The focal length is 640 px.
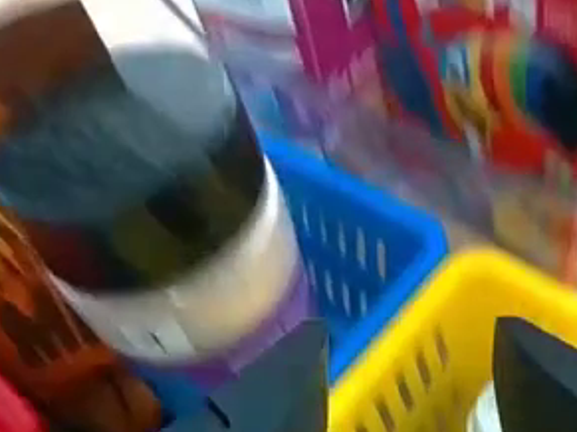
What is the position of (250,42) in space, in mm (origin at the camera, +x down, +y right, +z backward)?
(-47, -10, -181)

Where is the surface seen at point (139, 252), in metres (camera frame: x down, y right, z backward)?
(0.006, -0.023, -0.106)

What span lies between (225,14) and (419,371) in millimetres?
107

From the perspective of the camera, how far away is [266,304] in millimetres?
126

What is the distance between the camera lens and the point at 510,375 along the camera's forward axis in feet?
0.302

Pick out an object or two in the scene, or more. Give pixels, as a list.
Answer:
- yellow tray (530,310)

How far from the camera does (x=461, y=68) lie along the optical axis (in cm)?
16.7

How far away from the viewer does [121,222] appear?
0.331 feet

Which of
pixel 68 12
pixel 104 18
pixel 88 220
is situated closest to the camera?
pixel 88 220

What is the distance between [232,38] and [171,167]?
9.4 cm

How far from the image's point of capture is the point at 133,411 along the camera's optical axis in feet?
0.607

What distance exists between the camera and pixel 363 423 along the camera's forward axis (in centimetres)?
13.3

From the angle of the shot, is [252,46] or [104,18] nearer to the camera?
[252,46]

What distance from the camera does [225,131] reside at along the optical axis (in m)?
0.106

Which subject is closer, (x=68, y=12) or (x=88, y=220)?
(x=88, y=220)

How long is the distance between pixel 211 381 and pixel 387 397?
3.8 centimetres

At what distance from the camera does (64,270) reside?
0.370 feet
